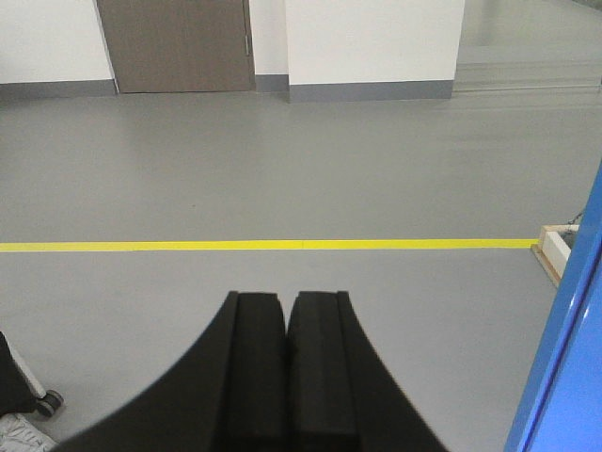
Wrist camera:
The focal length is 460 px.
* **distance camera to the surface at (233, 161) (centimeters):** 223
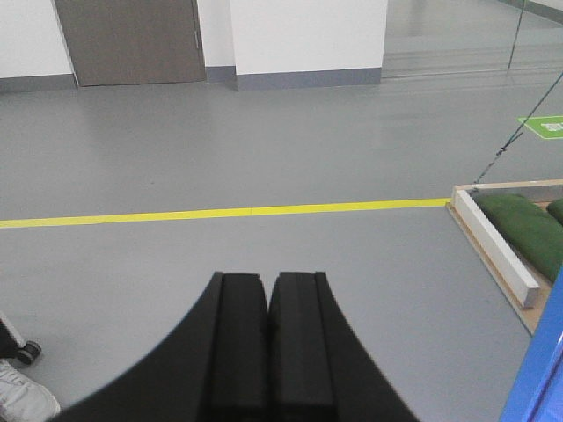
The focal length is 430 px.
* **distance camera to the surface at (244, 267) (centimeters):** 144
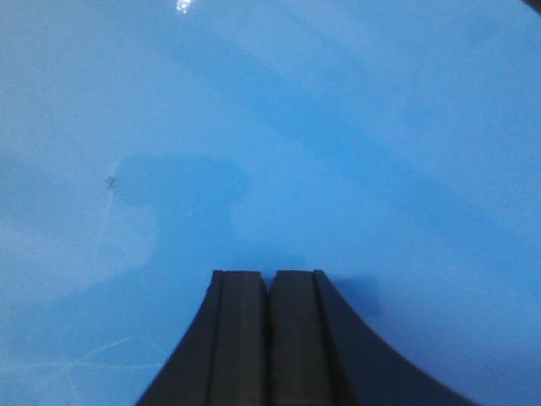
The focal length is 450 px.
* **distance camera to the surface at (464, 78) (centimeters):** 13
